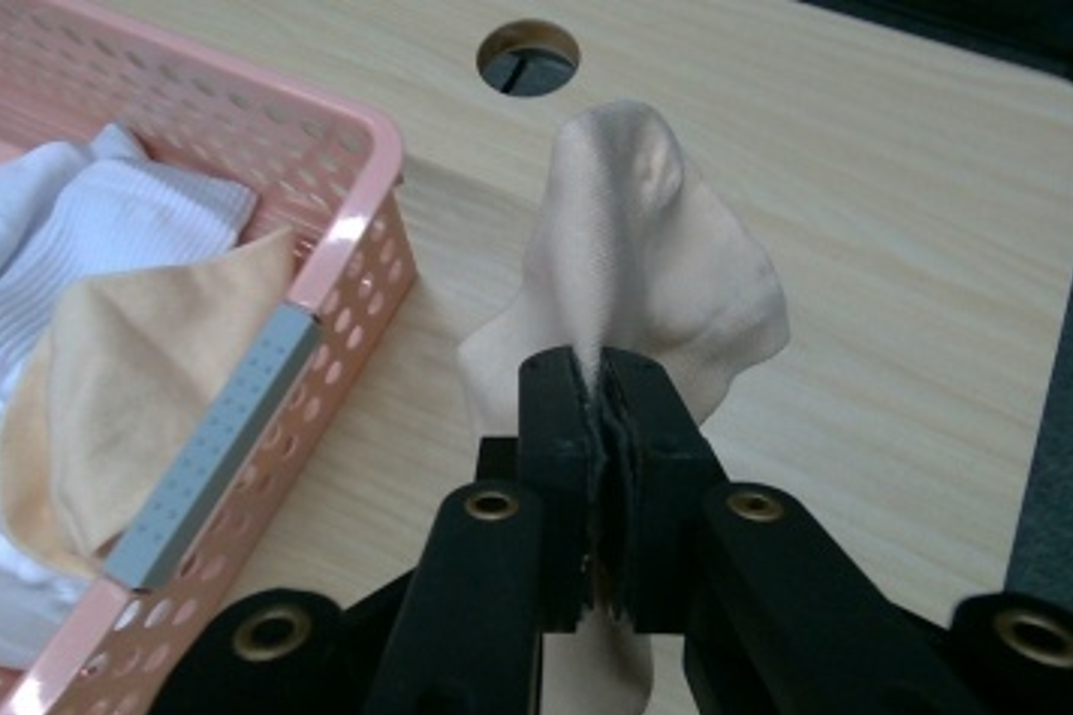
Is the grey strip at (215, 438)'s width under 2.7 cm? Write 1 for yes and 0 for no. Answer: 1
Roughly how far is the table at (914, 239) from the grey strip at (215, 438) in the actual scene? (in centimetres) Leave out the unit. Answer: 26.9
Next: overall length of the grey strip at (215, 438). (in centimetres) Leave out the unit. Answer: 7.9
Tell me the distance from the viewpoint to the orange sock at (119, 408). (in centimetres) Leave out the unit. Answer: 19.7
